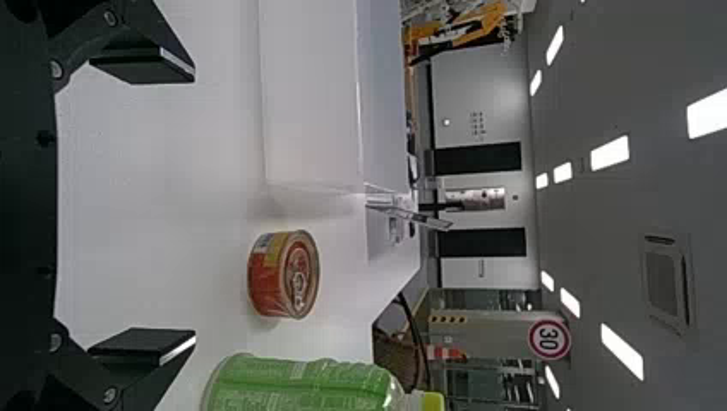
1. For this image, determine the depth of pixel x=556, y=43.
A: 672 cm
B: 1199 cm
A
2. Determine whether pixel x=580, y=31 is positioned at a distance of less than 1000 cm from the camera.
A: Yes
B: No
A
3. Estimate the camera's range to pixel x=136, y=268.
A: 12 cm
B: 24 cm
B
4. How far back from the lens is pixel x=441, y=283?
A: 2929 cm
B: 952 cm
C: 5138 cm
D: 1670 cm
B
